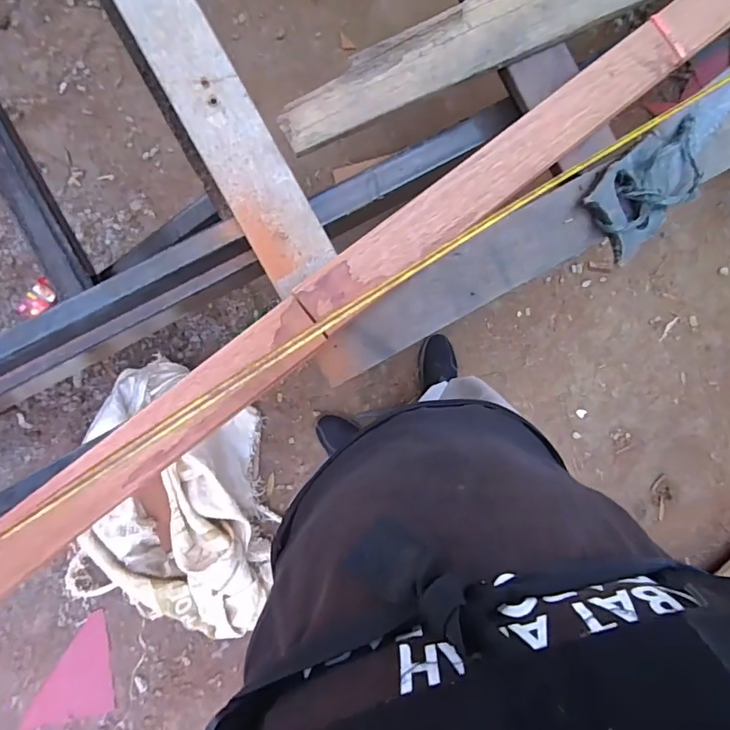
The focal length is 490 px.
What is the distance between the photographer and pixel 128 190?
1.350m

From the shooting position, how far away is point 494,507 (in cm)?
29.2

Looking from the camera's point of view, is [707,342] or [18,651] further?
[707,342]

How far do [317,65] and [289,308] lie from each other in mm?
1155

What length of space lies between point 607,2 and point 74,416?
4.590ft

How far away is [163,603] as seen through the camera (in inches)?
46.40

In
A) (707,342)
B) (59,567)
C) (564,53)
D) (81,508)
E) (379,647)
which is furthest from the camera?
(707,342)

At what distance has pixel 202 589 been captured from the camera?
1175mm

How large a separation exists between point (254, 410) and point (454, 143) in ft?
2.817

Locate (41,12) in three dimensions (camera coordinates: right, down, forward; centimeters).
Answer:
(-89.5, -99.1, 140.8)

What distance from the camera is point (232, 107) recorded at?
0.624 m

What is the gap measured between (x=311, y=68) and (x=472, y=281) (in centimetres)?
108.5

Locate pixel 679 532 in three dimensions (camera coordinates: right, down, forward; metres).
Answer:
(0.926, 0.487, 1.377)

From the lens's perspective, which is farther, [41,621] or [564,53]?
[41,621]

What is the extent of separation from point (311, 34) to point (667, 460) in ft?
5.441

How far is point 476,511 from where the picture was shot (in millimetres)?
291

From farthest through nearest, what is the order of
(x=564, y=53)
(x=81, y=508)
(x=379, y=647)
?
(x=564, y=53), (x=81, y=508), (x=379, y=647)

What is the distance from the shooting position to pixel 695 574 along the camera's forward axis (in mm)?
228

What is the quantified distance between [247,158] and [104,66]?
111.8 cm

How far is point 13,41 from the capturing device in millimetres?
1399

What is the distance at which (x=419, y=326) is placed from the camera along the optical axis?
2.056 ft

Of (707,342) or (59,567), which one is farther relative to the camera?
(707,342)

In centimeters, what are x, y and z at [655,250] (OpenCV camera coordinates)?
(87.0, -34.3, 138.2)
